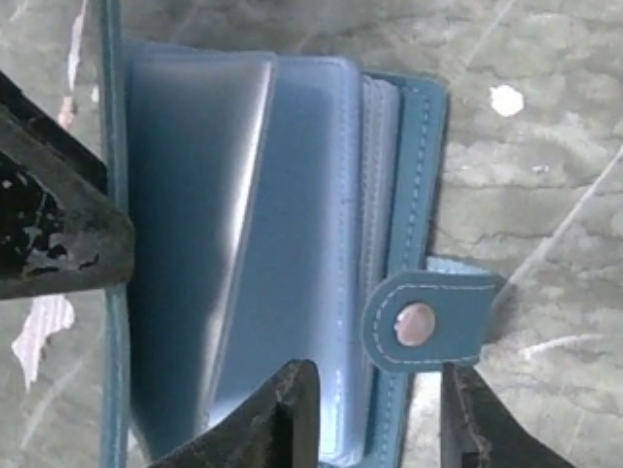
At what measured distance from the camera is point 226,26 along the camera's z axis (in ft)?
0.709

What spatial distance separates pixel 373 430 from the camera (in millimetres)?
209

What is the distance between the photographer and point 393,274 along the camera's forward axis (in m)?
0.182

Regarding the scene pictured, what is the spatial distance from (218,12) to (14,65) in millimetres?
67

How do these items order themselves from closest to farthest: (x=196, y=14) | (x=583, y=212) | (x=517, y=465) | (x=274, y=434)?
(x=517, y=465)
(x=274, y=434)
(x=583, y=212)
(x=196, y=14)

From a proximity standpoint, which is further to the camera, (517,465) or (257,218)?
(257,218)

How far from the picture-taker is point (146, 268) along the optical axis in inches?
7.71

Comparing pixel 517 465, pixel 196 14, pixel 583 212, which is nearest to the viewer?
pixel 517 465

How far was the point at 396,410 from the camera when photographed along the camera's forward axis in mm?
207

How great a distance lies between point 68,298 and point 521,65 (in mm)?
145

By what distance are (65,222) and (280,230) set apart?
0.182 ft

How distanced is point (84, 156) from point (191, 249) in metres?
0.029

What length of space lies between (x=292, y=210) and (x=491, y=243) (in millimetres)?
47

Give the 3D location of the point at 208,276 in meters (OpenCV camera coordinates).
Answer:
(-0.022, 0.010, 0.189)

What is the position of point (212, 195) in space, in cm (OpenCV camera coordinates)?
(-2.1, -0.8, 18.8)

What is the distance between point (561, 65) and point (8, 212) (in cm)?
11.5

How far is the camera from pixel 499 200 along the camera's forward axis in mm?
191

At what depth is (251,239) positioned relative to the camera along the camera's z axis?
0.624 feet

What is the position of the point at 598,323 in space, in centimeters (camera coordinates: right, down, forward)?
(6.5, 2.0, 18.5)

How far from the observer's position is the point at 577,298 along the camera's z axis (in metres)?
0.187

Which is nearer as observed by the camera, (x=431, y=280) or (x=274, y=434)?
(x=274, y=434)

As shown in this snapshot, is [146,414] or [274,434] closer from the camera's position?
[274,434]

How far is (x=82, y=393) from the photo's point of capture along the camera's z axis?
254 millimetres
